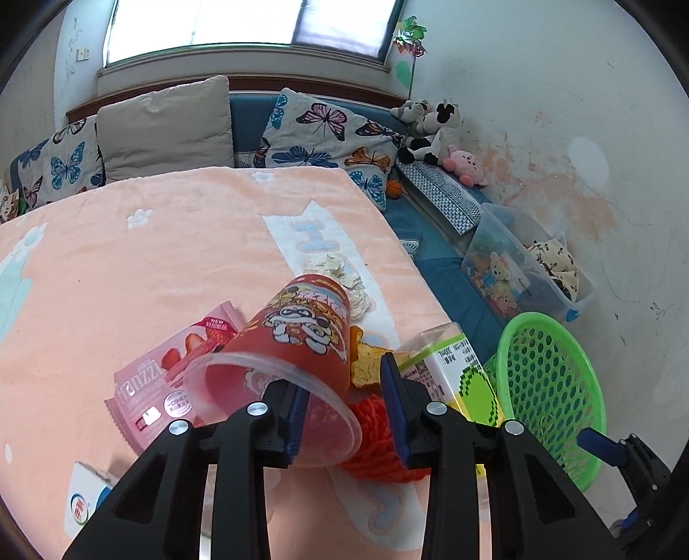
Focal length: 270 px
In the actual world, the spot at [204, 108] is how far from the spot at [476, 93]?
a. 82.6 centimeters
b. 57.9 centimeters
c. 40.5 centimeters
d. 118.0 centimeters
d. 118.0 centimeters
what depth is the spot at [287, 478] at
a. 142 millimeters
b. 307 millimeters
a. 142 millimeters
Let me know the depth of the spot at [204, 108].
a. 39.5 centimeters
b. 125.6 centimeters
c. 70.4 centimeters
c. 70.4 centimeters
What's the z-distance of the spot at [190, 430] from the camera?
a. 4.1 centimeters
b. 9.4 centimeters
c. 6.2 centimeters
c. 6.2 centimeters
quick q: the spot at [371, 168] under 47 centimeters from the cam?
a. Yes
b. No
b. No
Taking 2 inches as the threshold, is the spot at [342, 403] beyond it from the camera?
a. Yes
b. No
a. Yes
